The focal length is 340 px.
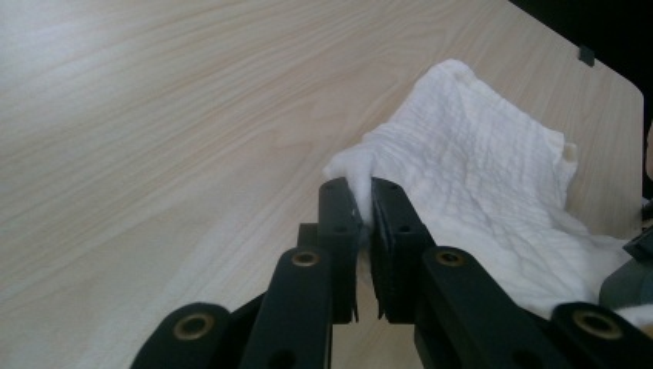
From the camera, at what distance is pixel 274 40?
25.8 cm

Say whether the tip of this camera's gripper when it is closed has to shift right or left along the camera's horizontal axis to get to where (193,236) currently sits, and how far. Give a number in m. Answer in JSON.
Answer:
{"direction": "left", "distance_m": 0.074}

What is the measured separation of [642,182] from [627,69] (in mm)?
220

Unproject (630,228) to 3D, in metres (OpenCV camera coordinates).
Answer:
(0.247, 0.035, 0.269)

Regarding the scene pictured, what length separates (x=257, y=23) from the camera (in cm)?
26.4

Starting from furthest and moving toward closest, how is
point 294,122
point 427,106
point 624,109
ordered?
point 624,109, point 427,106, point 294,122

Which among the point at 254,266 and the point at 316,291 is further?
the point at 254,266

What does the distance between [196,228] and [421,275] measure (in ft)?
0.410

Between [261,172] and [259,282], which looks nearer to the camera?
[259,282]

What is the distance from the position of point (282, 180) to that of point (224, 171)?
0.107 feet

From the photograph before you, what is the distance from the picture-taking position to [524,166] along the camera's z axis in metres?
0.249

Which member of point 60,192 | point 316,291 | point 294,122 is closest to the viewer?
point 316,291

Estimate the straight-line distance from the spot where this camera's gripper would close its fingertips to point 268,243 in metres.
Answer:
0.073

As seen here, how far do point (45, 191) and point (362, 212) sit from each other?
5.91 inches

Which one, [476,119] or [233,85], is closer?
[233,85]

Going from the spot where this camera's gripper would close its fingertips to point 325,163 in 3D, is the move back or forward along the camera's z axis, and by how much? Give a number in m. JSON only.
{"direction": "forward", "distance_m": 0.096}

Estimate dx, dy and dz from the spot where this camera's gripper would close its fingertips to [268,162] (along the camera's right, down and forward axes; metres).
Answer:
(-0.044, -0.021, 0.083)

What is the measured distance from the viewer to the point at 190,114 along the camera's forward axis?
19.7cm

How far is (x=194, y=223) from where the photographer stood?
0.538ft

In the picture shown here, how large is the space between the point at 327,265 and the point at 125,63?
20.4cm

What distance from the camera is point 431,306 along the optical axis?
0.063 meters

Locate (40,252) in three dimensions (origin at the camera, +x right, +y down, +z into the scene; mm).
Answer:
(-119, 28, 138)

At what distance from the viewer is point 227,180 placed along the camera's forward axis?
7.16 inches

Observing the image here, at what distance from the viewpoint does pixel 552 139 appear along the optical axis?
27.9 cm

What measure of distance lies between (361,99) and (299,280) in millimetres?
209

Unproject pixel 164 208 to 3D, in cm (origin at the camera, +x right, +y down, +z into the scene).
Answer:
(-8.0, 1.2, 16.3)

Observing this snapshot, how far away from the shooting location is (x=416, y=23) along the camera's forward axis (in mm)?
343
